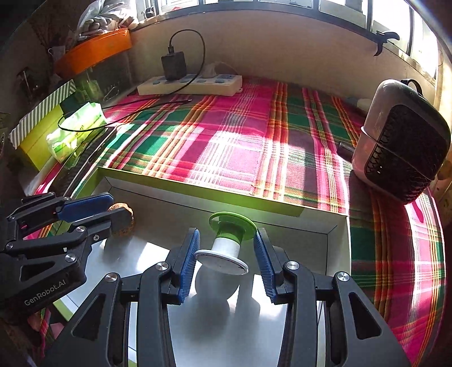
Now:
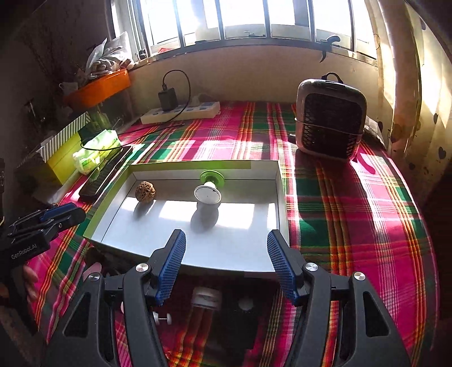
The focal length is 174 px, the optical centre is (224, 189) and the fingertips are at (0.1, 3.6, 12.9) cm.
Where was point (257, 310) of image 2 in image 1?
out of view
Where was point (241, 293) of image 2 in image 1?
out of view
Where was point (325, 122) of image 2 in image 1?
[402, 149]
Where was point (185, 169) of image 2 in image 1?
[187, 195]
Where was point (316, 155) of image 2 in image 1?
[374, 188]
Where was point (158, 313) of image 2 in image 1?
out of view
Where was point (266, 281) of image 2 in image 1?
out of view
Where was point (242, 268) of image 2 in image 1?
out of view
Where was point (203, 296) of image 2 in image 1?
out of view
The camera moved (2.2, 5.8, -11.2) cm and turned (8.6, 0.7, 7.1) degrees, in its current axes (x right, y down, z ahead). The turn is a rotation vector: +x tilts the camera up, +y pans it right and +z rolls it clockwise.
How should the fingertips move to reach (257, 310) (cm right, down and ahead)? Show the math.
In image 1: out of view, so can't triangulate
Estimated depth ≈ 11.7 cm
Right of the camera ≈ 2.7 cm
Down from the camera ≈ 10.0 cm
Offset = (right, down, depth) - fingertips = (2.7, 10.0, 11.7) - (0.1, 3.6, 12.9) = (2.6, 6.4, -1.2) cm
Would closing now pinch that exact spot? no
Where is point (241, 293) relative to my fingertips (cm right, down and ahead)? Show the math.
In image 1: out of view, so can't triangulate
Estimated depth ≈ 13.1 cm
Right of the camera ≈ 1.4 cm
Down from the camera ≈ 9.0 cm
Offset = (right, down, depth) - fingertips = (1.4, 9.0, 13.1) - (0.1, 3.6, 12.9) = (1.3, 5.4, 0.2) cm
Would closing now pinch that exact spot? no
